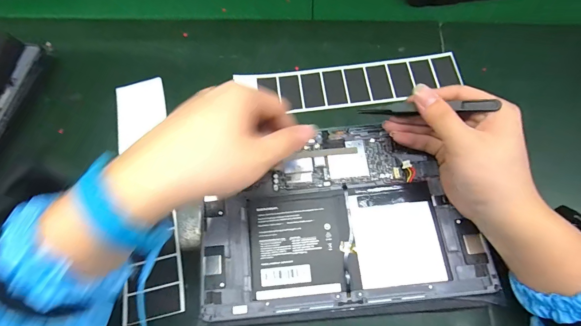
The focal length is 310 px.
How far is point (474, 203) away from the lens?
0.244 meters

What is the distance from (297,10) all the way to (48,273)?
40.6cm

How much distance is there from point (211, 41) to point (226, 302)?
0.321 meters

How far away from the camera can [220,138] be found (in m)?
0.194

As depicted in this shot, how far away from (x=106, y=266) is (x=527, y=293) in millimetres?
307

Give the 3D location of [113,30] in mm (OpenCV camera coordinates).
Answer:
(-245, -184, 427)

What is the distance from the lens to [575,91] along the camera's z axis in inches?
14.23

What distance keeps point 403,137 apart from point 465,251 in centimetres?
11.6

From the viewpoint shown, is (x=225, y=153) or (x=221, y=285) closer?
(x=225, y=153)

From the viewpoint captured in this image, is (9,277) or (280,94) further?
(280,94)

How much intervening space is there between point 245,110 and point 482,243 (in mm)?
240

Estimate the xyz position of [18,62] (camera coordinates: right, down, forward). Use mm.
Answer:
(-330, -122, 375)

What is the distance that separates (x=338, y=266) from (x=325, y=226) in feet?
0.123

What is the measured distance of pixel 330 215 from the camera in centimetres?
29.2

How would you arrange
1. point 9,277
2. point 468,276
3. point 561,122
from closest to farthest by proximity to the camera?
point 9,277
point 468,276
point 561,122

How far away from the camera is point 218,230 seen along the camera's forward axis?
29.2 centimetres

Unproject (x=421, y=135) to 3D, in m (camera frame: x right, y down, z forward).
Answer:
(0.122, -0.025, 0.288)

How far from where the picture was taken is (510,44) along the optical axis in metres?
0.391

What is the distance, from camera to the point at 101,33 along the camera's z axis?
42.5cm

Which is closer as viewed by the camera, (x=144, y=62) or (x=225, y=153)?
(x=225, y=153)

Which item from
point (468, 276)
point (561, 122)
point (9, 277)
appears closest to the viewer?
point (9, 277)

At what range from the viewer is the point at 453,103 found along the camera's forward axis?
0.257 meters

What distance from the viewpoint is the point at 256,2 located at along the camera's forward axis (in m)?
0.442
